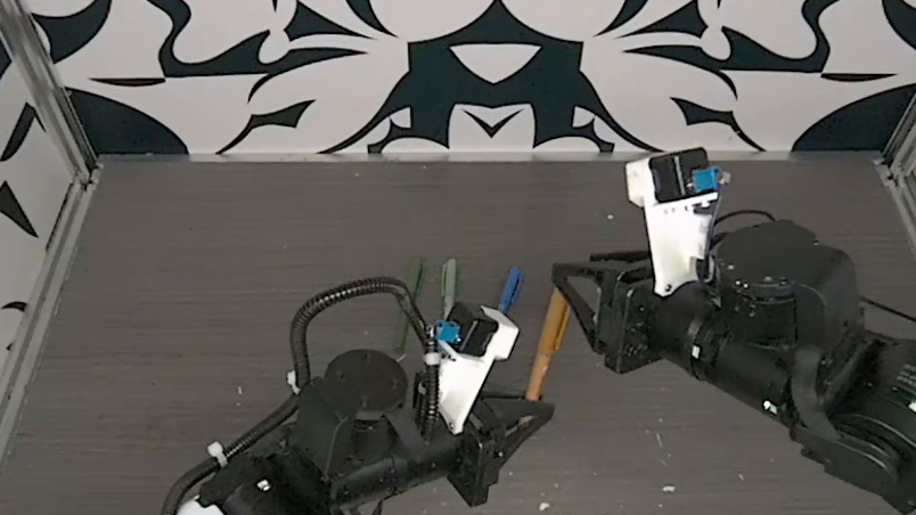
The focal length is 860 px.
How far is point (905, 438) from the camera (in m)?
0.445
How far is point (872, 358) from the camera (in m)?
0.503
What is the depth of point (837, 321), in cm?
46.6
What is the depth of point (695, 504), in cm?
91.8
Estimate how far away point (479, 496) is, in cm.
65.0
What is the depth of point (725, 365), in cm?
52.9
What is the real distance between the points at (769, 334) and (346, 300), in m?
0.243
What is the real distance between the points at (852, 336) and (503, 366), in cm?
25.0
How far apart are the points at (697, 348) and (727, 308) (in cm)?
5.8
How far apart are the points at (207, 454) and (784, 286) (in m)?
0.400
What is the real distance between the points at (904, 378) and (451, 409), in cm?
31.3
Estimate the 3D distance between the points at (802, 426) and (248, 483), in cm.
34.9
